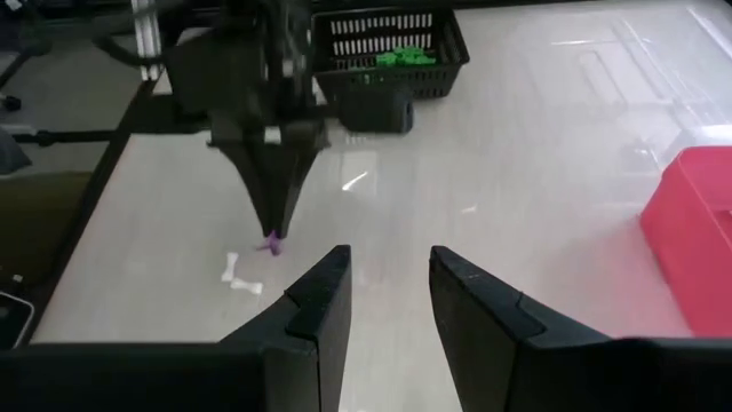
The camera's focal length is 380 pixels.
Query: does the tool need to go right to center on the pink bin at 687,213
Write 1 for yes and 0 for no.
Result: 1
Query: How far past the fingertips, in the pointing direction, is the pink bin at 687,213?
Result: Estimated 130 mm.
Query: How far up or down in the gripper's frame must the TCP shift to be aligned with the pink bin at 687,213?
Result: It's 36 mm down.
